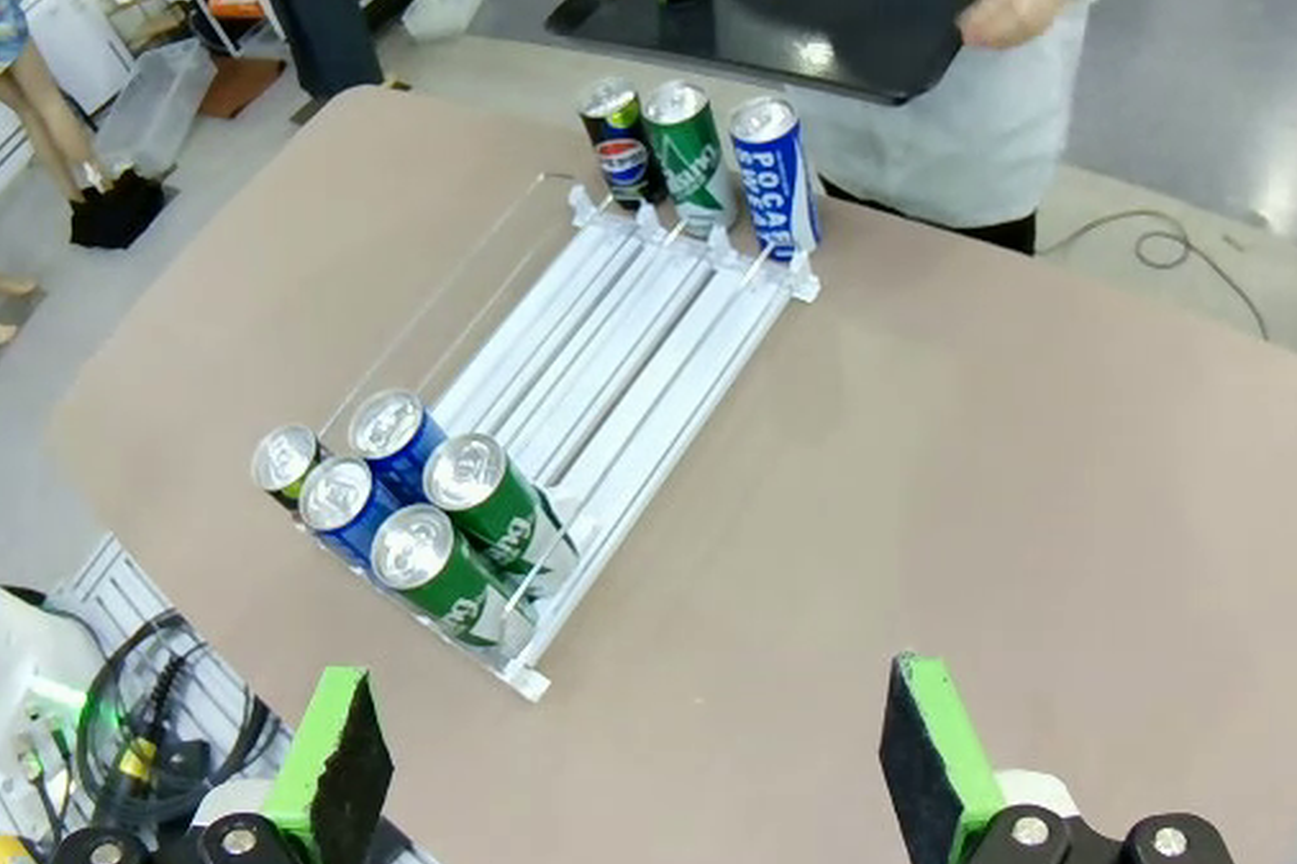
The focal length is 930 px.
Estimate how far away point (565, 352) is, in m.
0.74
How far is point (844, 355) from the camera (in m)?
0.67
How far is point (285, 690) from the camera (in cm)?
63.5
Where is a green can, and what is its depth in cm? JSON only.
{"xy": [475, 480], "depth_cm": 51.9}
